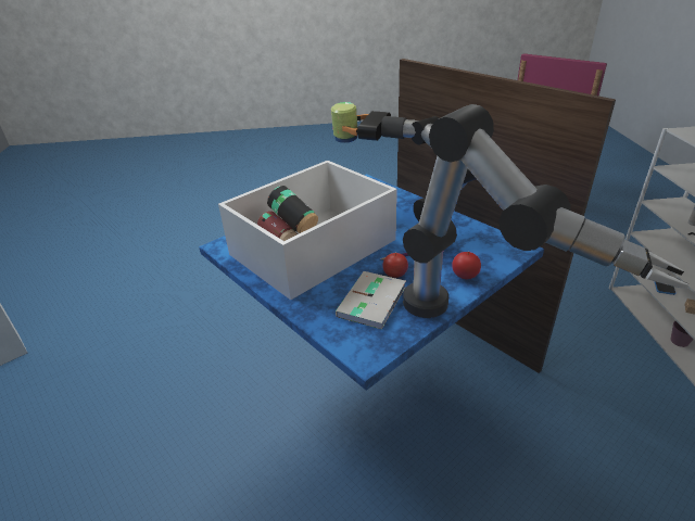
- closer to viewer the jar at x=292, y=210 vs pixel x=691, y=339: The jar at x=292, y=210.
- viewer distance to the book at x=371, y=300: 4.0 ft.
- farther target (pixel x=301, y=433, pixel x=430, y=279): Pixel x=301, y=433.
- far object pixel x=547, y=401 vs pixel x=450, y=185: Pixel x=547, y=401.
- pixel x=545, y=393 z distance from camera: 5.9 ft.
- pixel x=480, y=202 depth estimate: 5.7 ft.
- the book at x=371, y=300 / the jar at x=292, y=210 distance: 1.1 ft.
